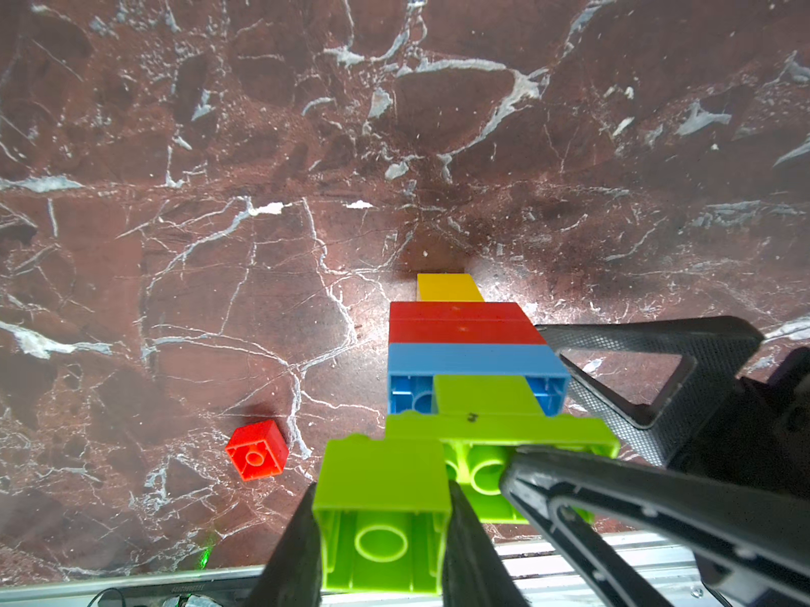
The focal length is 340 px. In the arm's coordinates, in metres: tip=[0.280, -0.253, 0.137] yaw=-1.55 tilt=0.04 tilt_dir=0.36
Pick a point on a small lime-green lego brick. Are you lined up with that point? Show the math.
Small lime-green lego brick: pixel (381, 502)
Spot straight below the gripper: (384, 495)
Error right in the picture: about 0.000 m
Error up in the picture: about 0.014 m (as if seen from straight overhead; perspective puts the point's pixel below the landing spot)
Picture right, in the arm's axes = (cos(yaw), sin(yaw)) = (cos(-1.55), sin(-1.55)) = (0.021, -1.000)
Picture up, in the arm's axes = (-sin(yaw), cos(yaw)) = (1.000, 0.021)
Move = error right * picture right + error up * picture up = 0.000 * (0.021, -1.000) + 0.014 * (1.000, 0.021) = (0.014, 0.000) m
Target = tip + move = (0.280, -0.253) + (0.014, 0.000) = (0.294, -0.253) m
Distance to move = sqrt(0.014^2 + 0.000^2) = 0.014 m
Lined up (within 0.02 m)? 0.014 < 0.02, so yes
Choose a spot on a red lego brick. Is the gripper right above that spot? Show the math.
Red lego brick: pixel (257, 449)
Spot straight below the gripper: (384, 495)
Error right in the picture: about -0.092 m
Error up in the picture: about -0.106 m (as if seen from straight overhead; perspective puts the point's pixel above the landing spot)
Picture right, in the arm's axes = (cos(yaw), sin(yaw)) = (cos(-1.55), sin(-1.55)) = (0.021, -1.000)
Picture up, in the arm's axes = (-sin(yaw), cos(yaw)) = (1.000, 0.021)
Move = error right * picture right + error up * picture up = -0.092 * (0.021, -1.000) + (-0.106) * (1.000, 0.021) = (-0.108, 0.090) m
Target = tip + move = (0.280, -0.253) + (-0.108, 0.090) = (0.172, -0.163) m
Distance to move = sqrt((-0.108)^2 + 0.090^2) = 0.141 m
Lined up (within 0.02 m)? 0.141 >= 0.02, so no
